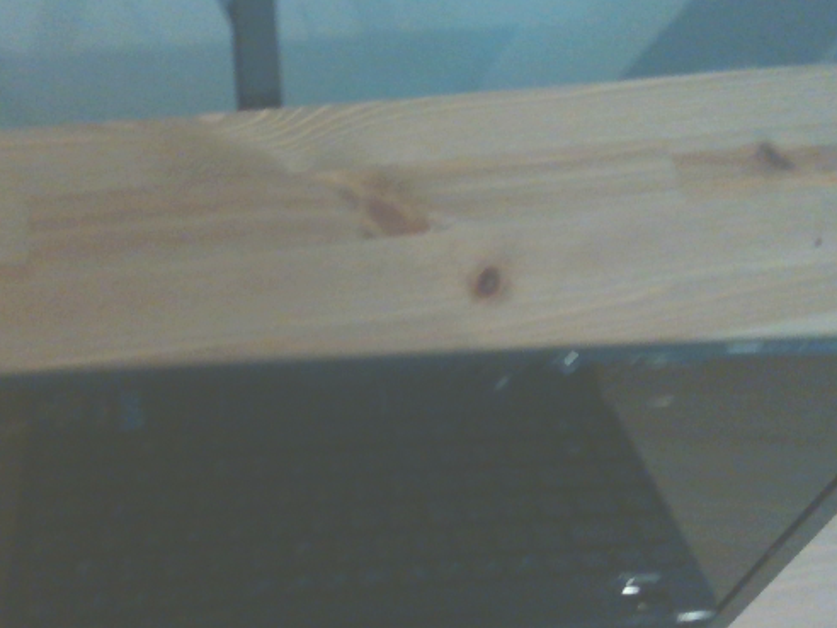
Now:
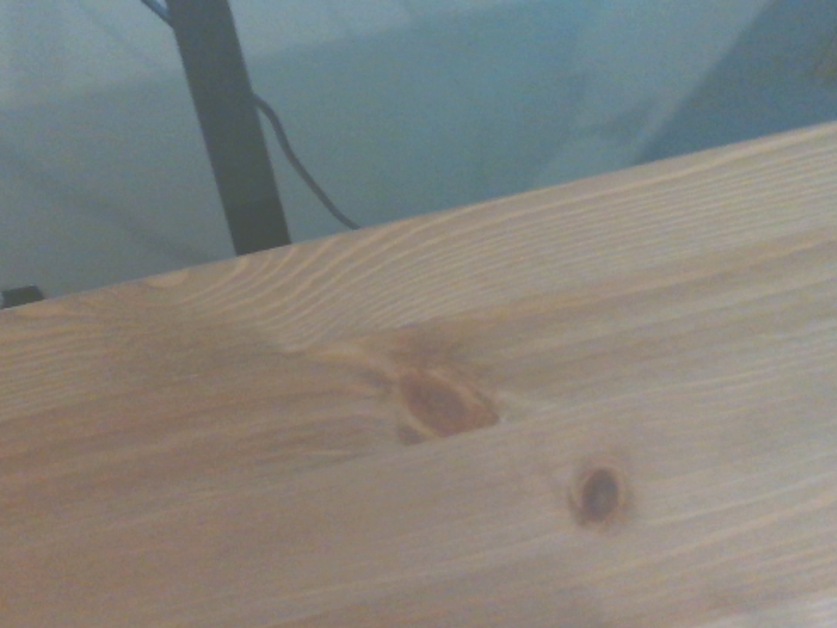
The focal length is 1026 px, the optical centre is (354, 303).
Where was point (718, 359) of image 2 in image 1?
[574, 210]
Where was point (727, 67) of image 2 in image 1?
hidden
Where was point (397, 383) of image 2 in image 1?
[362, 200]
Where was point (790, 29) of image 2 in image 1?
hidden
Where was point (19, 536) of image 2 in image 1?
[98, 261]
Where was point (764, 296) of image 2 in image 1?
[608, 177]
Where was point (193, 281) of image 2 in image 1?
[225, 122]
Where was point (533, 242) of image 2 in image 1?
[460, 126]
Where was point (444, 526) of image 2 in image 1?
[387, 287]
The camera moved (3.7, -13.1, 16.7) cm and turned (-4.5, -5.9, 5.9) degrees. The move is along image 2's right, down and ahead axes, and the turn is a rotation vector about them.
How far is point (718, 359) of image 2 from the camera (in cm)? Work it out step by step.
Same point in image 1: (574, 210)
Lens distortion: small
Corrected for the turn = (574, 210) rotated by (4.5, 5.9, -5.9) degrees = (675, 96)
Shift in y = 96 - 359 = -263 px
Pixels from centre = 96 - 303 = -207 px
Depth = (focal length * move down - pixels from centre * move ahead) / shift = (1026 * (-13.1) - (-207) * 16.7) / (-263) = (-13440.6 - (-3456.9)) / (-263) = -9983.7 / (-263) = 38.0 cm
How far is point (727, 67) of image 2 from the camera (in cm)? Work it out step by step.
Same point in image 1: hidden, so can't triangulate
Depth by eye ~ 108.1 cm
